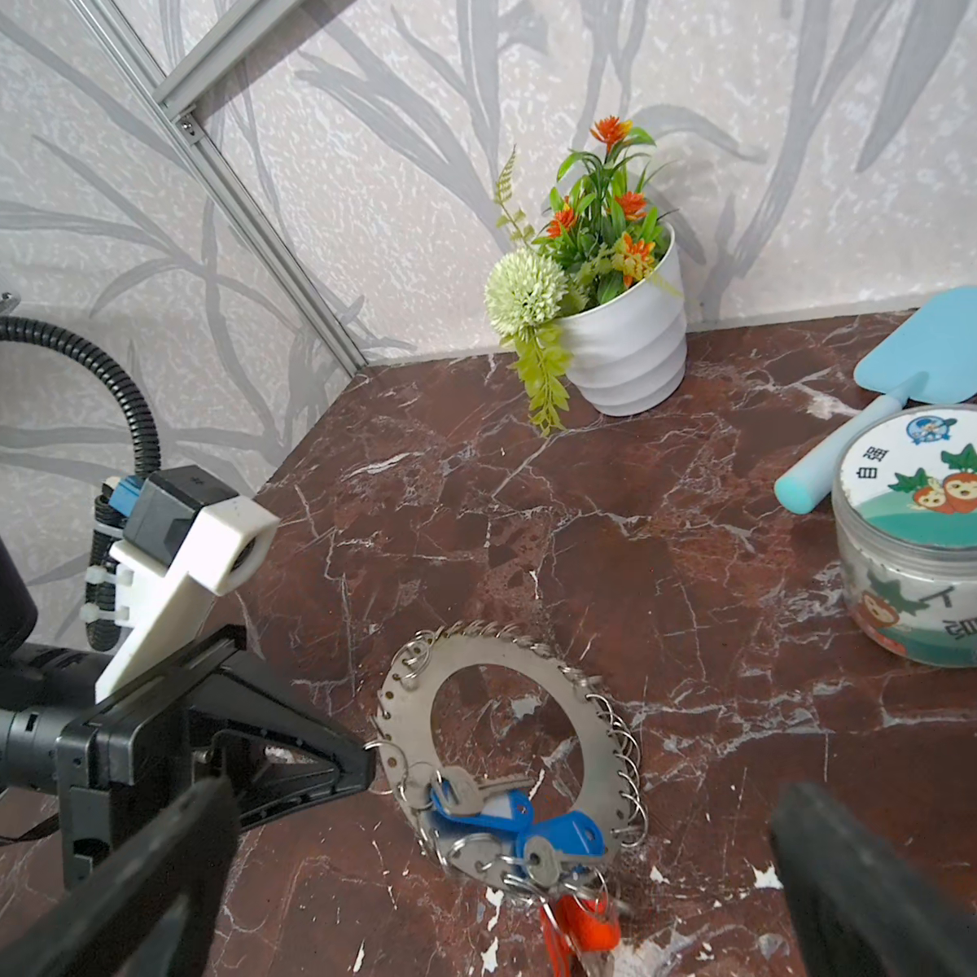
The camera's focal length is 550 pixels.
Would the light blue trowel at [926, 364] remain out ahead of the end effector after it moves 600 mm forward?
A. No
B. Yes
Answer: A.
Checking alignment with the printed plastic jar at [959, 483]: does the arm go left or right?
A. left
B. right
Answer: B.
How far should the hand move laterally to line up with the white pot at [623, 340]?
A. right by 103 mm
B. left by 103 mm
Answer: A.
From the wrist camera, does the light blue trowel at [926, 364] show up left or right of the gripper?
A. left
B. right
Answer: B.
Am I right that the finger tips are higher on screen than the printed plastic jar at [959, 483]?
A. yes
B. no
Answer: B.
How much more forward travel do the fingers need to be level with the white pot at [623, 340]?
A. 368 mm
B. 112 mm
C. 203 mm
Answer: A.
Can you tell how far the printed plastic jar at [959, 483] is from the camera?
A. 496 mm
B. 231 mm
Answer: B.
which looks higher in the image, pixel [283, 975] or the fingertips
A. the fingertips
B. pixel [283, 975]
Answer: A.
